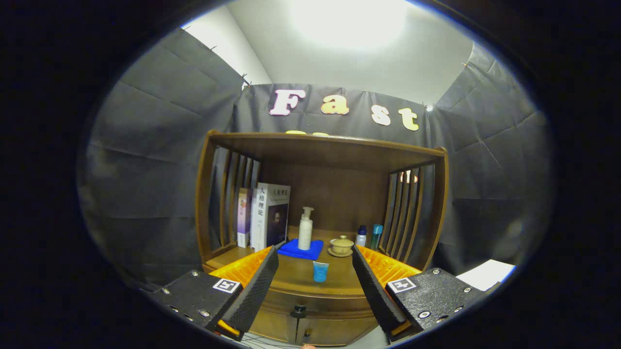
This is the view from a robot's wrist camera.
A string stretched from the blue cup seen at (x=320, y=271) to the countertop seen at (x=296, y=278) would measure 68 mm.
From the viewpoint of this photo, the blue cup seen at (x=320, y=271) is 312 mm away.
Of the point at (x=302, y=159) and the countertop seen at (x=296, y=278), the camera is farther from the point at (x=302, y=159).
